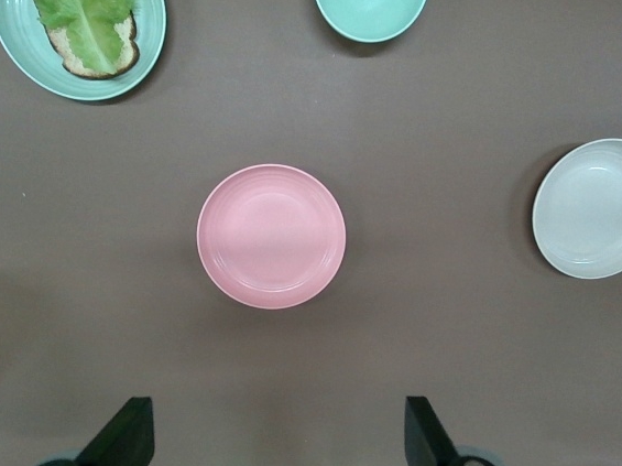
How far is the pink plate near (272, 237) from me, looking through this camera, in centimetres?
59.0 centimetres
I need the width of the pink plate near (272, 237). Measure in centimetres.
19.8 centimetres
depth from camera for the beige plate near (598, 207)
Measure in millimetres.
598 millimetres
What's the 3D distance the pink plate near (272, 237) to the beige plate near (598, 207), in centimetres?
46.1 centimetres
